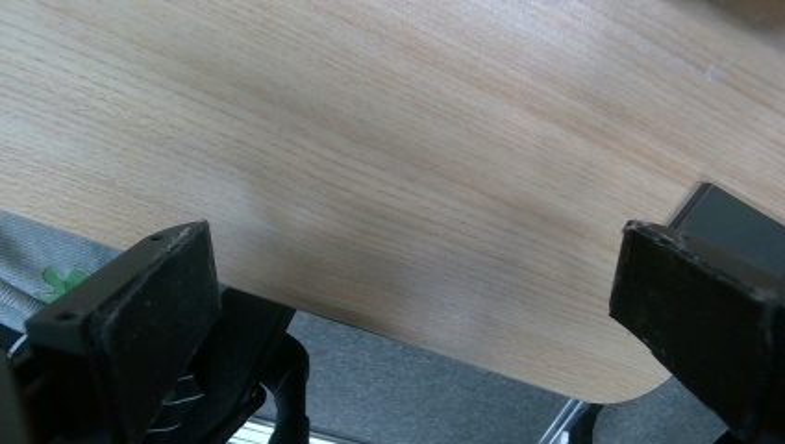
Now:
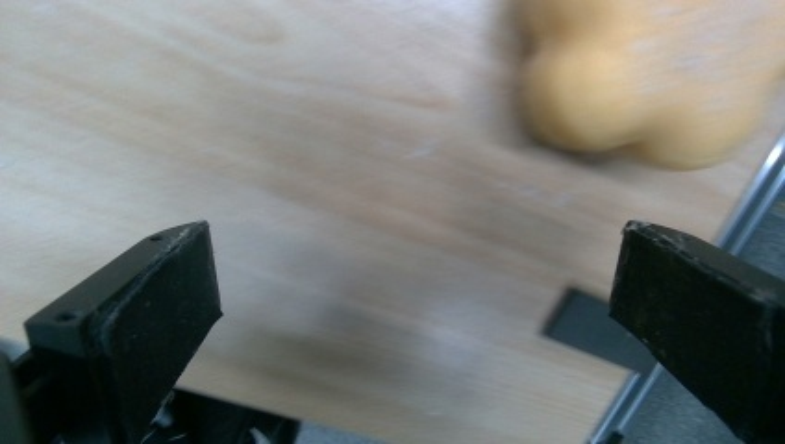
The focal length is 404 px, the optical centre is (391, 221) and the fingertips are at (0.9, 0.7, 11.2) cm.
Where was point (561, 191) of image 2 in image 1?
[711, 63]
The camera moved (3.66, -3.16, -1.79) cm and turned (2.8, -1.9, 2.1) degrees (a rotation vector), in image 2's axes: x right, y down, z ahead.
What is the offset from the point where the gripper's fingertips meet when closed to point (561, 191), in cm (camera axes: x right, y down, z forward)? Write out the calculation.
Same point in image 1: (711, 63)
Lens distortion: small
Without the rotation = (711, 63) rotated by (-2.8, 1.9, -2.1) degrees = (721, 70)
Disparity in x = 721 - 561 = 160 px
Pixels from centre = 721 - 391 = 330 px
Depth = (focal length * move right - pixels from centre * move ahead) / disparity = (404 * 3.66 - 330 * (-1.79)) / 160 = (1478.64 - (-590.7)) / 160 = 2069.34 / 160 = 12.9 cm
Right of the camera = (x - centre x) * depth / focal length = (561 - 391) * 12.9 / 404 = 5.4 cm
Down from the camera = (y - centre y) * depth / focal length = (191 - 221) * 12.9 / 404 = -1.0 cm
From the fingertips = (right, down, depth) - fingertips = (5.4, -1.0, 12.9) - (0.9, 0.7, 11.2) = (4.5, -1.7, 1.7) cm
Would closing now pinch that exact spot? no
